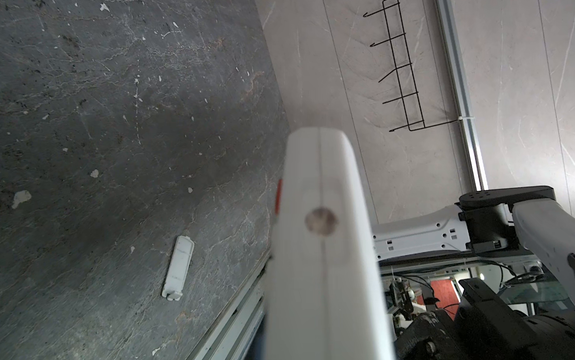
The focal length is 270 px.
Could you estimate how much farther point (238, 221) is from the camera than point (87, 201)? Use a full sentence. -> With point (87, 201) set to zero depth, point (238, 221) sits at 0.196 meters.
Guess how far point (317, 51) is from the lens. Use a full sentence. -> Point (317, 51) sits 0.751 meters from the camera.
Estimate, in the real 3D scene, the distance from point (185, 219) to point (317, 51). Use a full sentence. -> Taking depth into account, point (185, 219) and point (317, 51) are 0.609 meters apart.
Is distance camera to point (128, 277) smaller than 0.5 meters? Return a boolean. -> True
